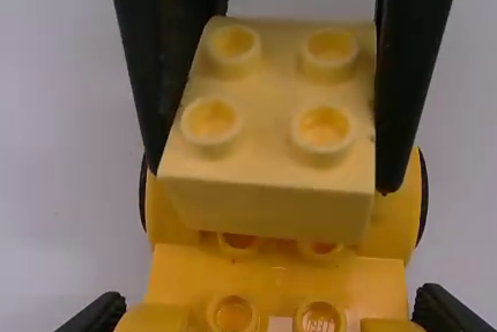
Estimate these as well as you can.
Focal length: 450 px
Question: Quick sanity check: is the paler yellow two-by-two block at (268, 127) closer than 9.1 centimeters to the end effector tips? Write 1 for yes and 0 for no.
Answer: 1

